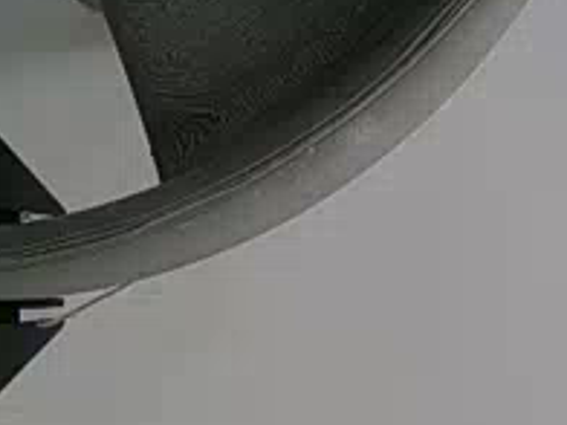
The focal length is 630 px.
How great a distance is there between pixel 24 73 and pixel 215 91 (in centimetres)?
24.3

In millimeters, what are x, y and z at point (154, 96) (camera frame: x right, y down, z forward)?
(-27, -24, 137)

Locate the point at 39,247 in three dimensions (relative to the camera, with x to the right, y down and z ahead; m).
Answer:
(-0.044, 0.007, 0.116)

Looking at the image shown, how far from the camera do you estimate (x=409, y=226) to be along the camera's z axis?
0.33 metres

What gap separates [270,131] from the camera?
113 mm

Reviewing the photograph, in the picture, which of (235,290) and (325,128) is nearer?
(325,128)

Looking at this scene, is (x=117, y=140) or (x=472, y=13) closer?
(x=472, y=13)

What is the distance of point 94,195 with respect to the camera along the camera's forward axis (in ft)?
1.11

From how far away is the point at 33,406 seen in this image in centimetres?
33.8

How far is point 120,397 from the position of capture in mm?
336

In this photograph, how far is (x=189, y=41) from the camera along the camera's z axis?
13.7cm

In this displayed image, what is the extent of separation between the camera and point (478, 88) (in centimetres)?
33.2

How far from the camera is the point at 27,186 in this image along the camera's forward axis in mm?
143

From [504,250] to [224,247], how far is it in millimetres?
247

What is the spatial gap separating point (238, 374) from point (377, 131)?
24.6 centimetres

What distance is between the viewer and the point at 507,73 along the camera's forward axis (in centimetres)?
33.2

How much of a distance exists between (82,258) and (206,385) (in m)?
0.23

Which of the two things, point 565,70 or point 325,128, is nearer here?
point 325,128

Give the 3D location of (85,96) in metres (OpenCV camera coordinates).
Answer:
(-0.103, -0.060, 0.339)

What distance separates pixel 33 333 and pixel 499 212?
259 mm

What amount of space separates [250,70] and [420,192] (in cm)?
21.4
